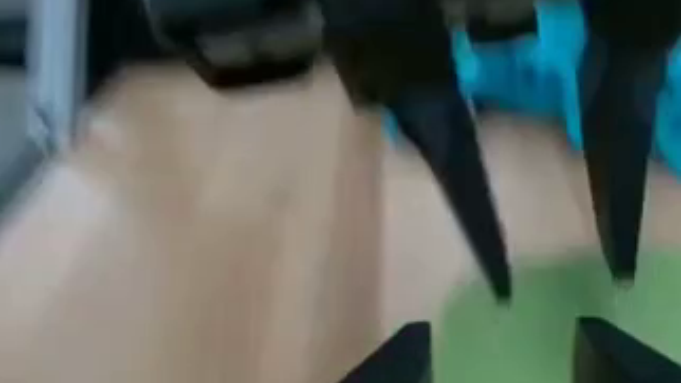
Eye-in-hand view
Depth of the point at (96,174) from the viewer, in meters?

About 0.383 meters from the camera.

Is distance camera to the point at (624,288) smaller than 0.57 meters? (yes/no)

Yes

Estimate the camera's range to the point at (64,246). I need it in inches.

12.9 inches or so.

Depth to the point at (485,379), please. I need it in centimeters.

The depth is 23.3 centimeters.

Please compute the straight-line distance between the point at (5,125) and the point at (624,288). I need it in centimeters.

~37.3 centimeters

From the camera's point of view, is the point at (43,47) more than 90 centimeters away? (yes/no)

No

